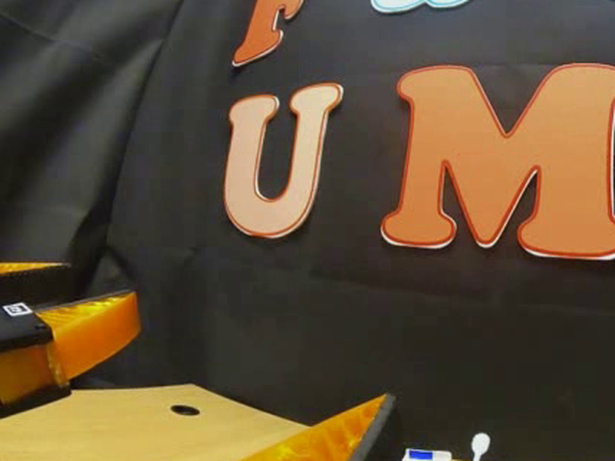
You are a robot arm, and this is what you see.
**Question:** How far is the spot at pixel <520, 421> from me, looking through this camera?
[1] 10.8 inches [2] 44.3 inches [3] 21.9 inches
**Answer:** 3

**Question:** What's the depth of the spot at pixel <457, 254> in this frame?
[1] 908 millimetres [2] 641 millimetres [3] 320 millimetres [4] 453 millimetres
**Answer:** 2

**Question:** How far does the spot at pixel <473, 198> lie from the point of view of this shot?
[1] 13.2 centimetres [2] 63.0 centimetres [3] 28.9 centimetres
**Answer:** 2

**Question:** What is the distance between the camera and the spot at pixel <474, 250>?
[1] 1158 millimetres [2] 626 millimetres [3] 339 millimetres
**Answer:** 2

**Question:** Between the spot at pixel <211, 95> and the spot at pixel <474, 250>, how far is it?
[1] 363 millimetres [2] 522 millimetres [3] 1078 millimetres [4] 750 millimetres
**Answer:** 4

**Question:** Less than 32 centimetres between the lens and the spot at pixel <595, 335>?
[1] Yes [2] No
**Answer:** 2

